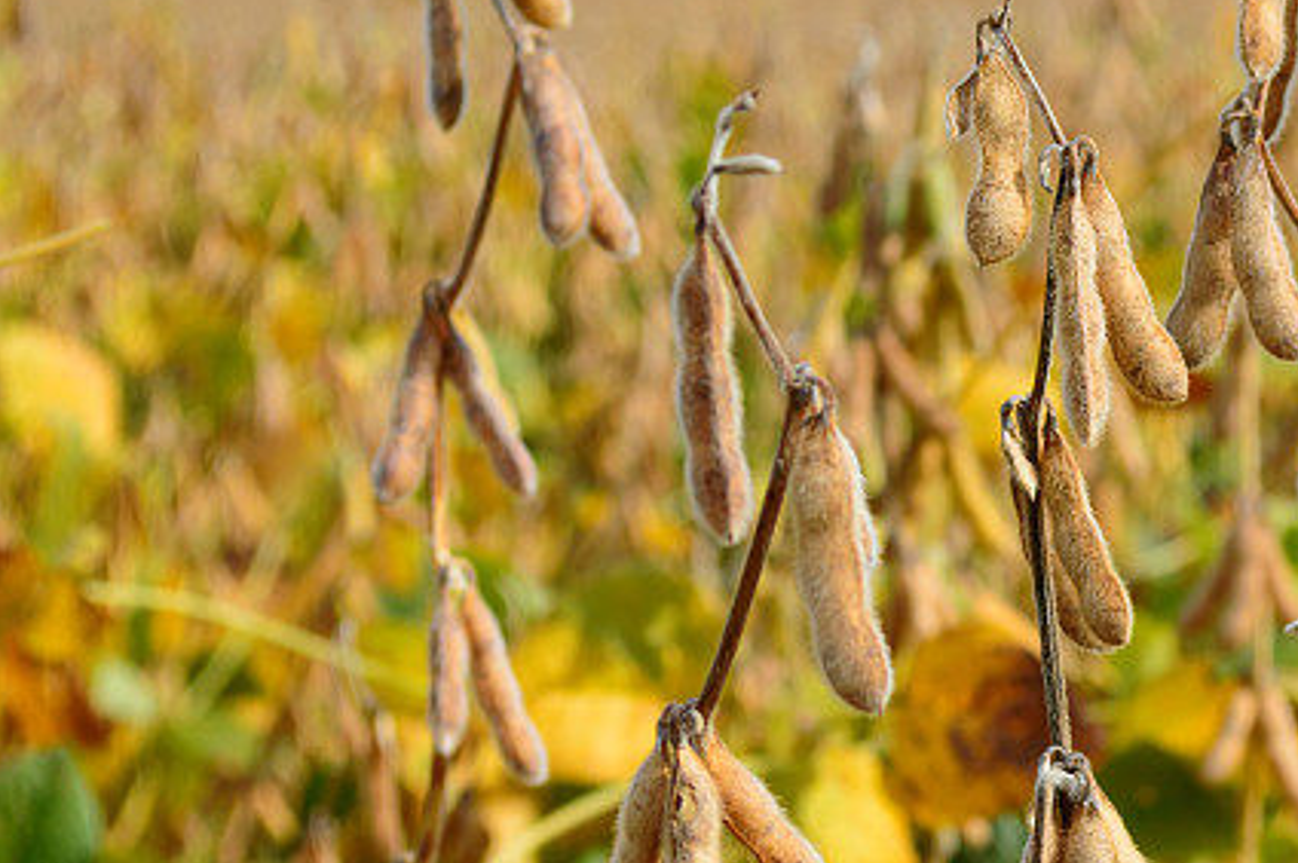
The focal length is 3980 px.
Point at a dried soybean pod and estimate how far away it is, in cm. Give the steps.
Pixel: (837, 558)
Opposite edges: (821, 393), (864, 711)
Size in pixels = √((864 - 821)² + (711 - 393)²) = 321 px
Physical size ≈ 4.8 cm
Depth = focal length × physical size / size in pixels = 3980 × 4.8 / 321 = 59.5 cm
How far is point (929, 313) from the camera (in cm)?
102.7
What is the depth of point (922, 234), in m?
0.992
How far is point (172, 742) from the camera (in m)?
1.203
